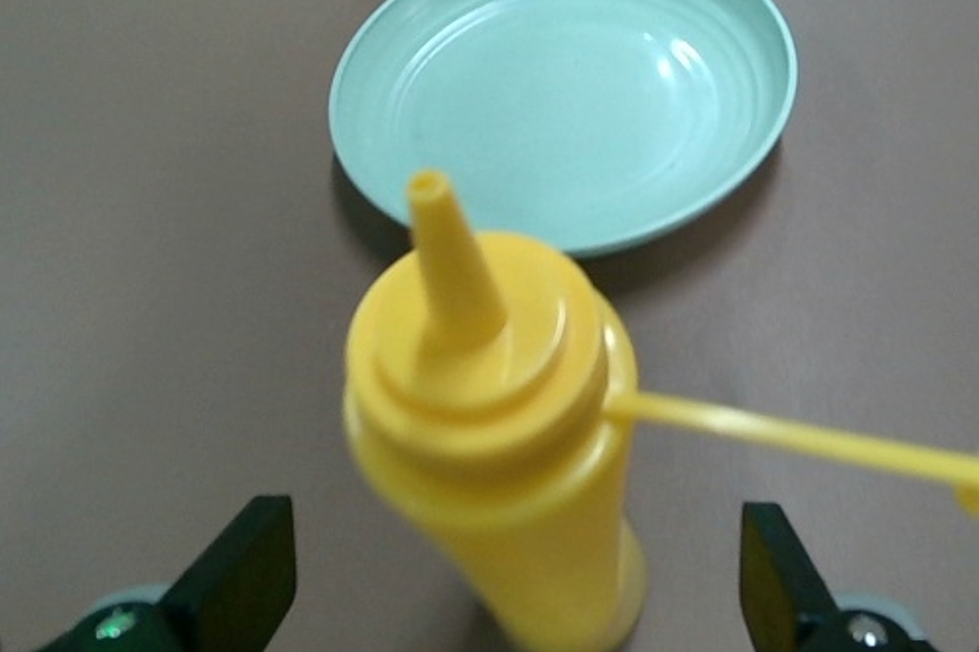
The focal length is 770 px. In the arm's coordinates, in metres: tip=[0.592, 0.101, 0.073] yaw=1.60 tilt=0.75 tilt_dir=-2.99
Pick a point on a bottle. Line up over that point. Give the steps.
Bottle: at (487, 355)
Going straight down, the gripper lands at: (524, 517)
Offset right in the image: about 0.006 m (measured parallel to the ground, though from here the point appears left of the landing spot)
Offset up in the image: about 0.003 m
Image right, in the arm's axes = (cos(yaw), sin(yaw)) = (cos(1.60), sin(1.60)) = (-0.029, 1.000)
Image up, in the arm's axes = (-sin(yaw), cos(yaw)) = (-1.000, -0.029)
Move = offset right * image right + offset up * image up = 0.006 * (-0.029, 1.000) + 0.003 * (-1.000, -0.029) = (-0.003, 0.006) m
Target = tip + move = (0.592, 0.101) + (-0.003, 0.006) = (0.589, 0.107) m
Length of the move = sqrt((-0.003)^2 + 0.006^2) = 0.007 m
Lined up to begin with (within 0.02 m)? 0.007 < 0.02, so yes
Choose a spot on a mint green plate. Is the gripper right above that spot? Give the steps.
Mint green plate: at (597, 79)
Going straight down, the gripper lands at: (524, 517)
Offset right in the image: about 0.016 m
Offset up in the image: about 0.217 m
Image right, in the arm's axes = (cos(yaw), sin(yaw)) = (cos(1.60), sin(1.60)) = (-0.029, 1.000)
Image up, in the arm's axes = (-sin(yaw), cos(yaw)) = (-1.000, -0.029)
Move = offset right * image right + offset up * image up = 0.016 * (-0.029, 1.000) + 0.217 * (-1.000, -0.029) = (-0.217, 0.010) m
Target = tip + move = (0.592, 0.101) + (-0.217, 0.010) = (0.375, 0.111) m
Length of the move = sqrt((-0.217)^2 + 0.010^2) = 0.217 m
Lined up (within 0.02 m)? 0.217 >= 0.02, so no
